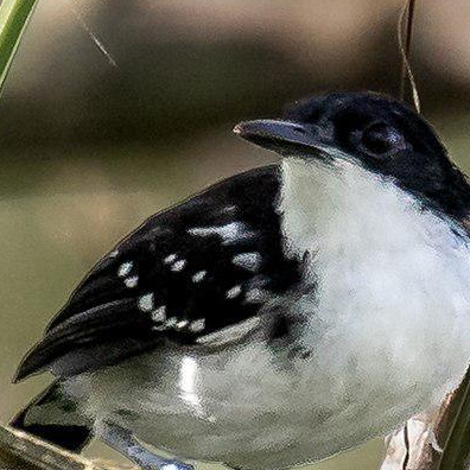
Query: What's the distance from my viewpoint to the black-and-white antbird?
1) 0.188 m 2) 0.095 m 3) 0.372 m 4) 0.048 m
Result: 3) 0.372 m
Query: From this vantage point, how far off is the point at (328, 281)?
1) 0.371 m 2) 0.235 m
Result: 1) 0.371 m
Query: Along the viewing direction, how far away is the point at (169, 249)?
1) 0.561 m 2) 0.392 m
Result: 2) 0.392 m
